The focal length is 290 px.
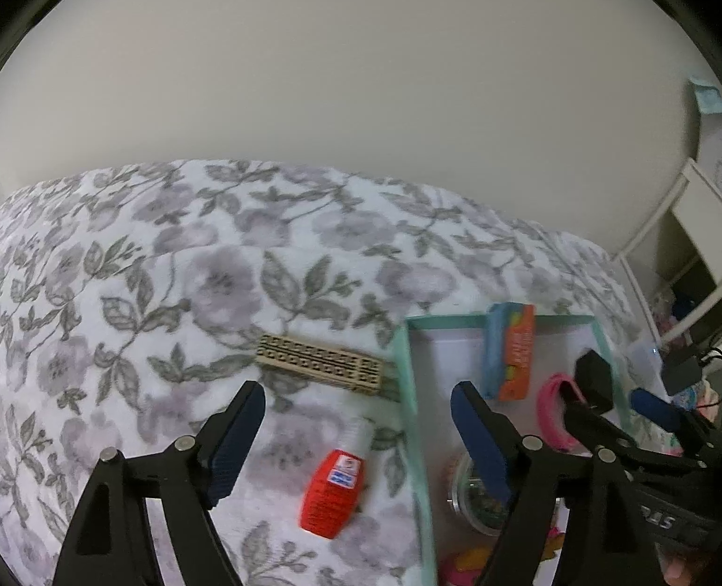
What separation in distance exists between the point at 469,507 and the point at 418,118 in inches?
14.28

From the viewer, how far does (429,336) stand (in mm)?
201

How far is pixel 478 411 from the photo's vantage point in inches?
3.41

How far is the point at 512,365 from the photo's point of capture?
6.81 inches

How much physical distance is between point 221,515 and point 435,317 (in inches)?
7.32

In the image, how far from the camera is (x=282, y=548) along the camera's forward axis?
0.111 meters

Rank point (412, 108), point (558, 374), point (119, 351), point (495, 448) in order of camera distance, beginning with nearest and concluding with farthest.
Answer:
point (495, 448) → point (119, 351) → point (558, 374) → point (412, 108)

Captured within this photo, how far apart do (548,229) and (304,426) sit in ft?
1.335

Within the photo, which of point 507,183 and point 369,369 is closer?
point 369,369

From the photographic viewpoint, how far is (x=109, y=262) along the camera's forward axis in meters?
0.194

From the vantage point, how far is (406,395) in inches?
6.36

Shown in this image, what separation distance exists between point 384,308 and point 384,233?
84 mm

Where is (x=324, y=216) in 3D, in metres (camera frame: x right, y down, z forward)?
(-0.034, -0.073, 0.266)

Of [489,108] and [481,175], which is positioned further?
[481,175]

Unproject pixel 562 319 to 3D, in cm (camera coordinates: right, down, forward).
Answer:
(18.7, 2.2, 22.0)

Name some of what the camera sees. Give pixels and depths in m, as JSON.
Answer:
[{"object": "bedspread", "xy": [170, 278], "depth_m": 0.195}, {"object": "red glue bottle", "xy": [334, 489], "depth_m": 0.125}, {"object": "gold patterned bar", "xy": [320, 367], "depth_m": 0.169}]

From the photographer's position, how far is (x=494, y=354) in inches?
6.91

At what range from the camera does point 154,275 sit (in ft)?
0.625
